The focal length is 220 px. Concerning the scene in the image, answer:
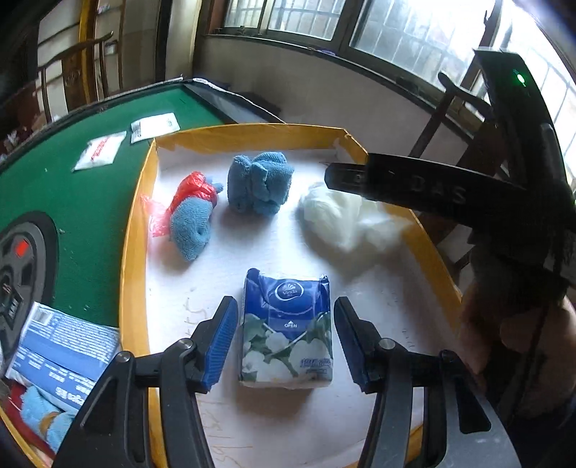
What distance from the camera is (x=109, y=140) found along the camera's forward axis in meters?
0.226

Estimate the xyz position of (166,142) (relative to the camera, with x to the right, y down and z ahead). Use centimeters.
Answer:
(-11.9, -10.1, 18.2)

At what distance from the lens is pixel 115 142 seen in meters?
0.225

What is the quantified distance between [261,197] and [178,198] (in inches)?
2.53

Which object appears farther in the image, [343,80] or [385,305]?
[343,80]

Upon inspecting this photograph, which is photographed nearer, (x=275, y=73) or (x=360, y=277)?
(x=360, y=277)

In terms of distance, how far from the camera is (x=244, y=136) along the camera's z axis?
220 millimetres

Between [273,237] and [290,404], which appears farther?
[273,237]

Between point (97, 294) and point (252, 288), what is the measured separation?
0.124 metres

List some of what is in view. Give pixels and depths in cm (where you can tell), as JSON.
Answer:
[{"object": "green table", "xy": [72, 194]}, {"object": "blue towel", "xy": [260, 183], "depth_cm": 15.1}, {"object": "blue box", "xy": [61, 346]}, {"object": "yellow-rimmed tray", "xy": [135, 230], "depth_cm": 12.7}, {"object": "blue tissue pack", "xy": [287, 331], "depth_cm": 11.3}]

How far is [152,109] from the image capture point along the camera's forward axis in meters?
0.296

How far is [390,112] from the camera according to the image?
0.696 meters

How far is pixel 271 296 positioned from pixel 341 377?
7.3cm

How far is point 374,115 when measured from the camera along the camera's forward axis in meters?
0.755

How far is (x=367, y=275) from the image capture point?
0.170 m

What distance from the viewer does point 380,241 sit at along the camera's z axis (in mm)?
179

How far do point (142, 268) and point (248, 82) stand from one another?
1.548 m

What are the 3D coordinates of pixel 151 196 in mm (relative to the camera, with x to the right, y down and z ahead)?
(-118, -41, 167)
